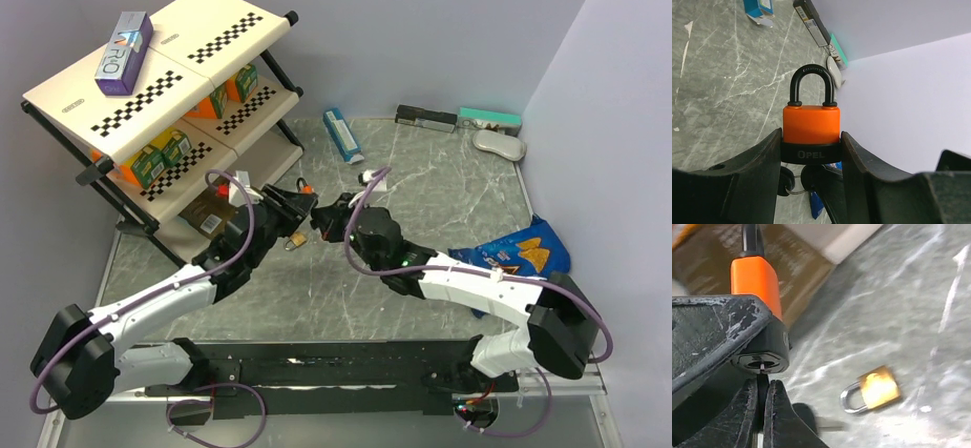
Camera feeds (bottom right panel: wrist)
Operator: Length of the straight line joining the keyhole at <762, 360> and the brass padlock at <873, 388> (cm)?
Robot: Approximately 22.5 cm
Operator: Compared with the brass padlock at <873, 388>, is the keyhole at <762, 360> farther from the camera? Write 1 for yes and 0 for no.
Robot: 0
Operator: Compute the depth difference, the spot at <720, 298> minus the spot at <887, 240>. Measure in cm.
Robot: Approximately -30.9 cm
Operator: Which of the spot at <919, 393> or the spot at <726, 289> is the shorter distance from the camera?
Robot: The spot at <919, 393>
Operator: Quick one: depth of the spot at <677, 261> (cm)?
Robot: Approximately 51.8 cm
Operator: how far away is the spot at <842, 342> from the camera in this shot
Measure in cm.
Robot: Approximately 40.9 cm
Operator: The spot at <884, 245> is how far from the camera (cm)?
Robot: Approximately 43.8 cm
